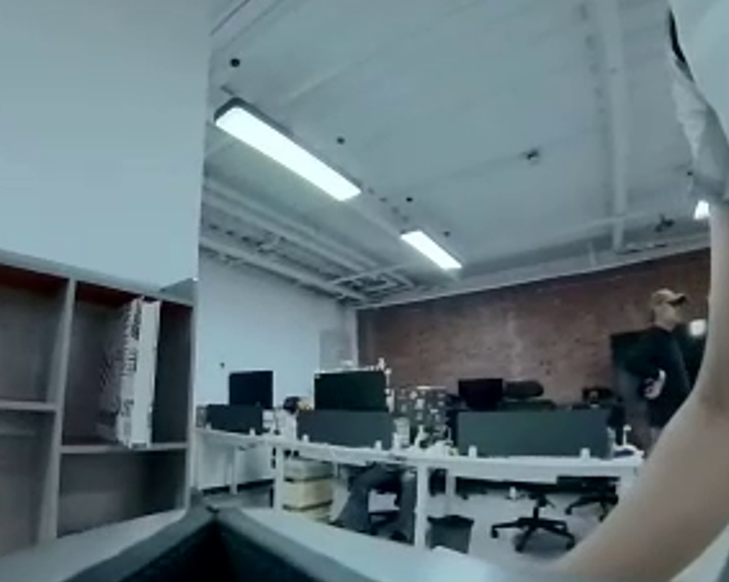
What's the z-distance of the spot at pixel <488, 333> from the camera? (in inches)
Estimated at 218.2 in.

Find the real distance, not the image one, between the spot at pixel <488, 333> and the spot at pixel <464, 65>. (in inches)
Estimated: 151.4 in.

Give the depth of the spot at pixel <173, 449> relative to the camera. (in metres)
It's roughly 0.651 m from the lens.

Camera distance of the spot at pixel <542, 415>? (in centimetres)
Close to 230.8 cm.

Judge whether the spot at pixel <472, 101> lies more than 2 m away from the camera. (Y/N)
Y

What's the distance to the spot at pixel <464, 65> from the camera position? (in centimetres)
The depth is 236.1 cm.

